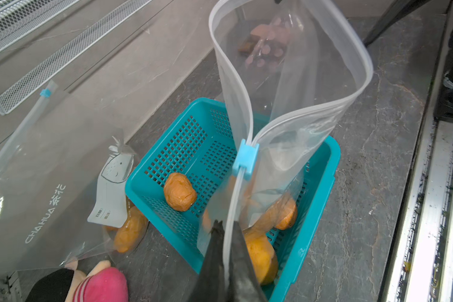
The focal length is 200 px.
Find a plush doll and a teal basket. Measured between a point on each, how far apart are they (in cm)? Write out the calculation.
Plush doll: at (67, 290), depth ≈ 36.1 cm
Teal basket: at (195, 149), depth ≈ 51.9 cm
Gap across the image ≈ 29.8 cm
Depth gap = 51.9 - 36.1 = 15.8 cm
Total distance = sqrt(gap across the image^2 + depth gap^2) = sqrt(29.8^2 + 15.8^2) = 33.7 cm
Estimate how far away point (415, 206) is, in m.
0.319
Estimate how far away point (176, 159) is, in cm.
49.2
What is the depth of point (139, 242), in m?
0.432
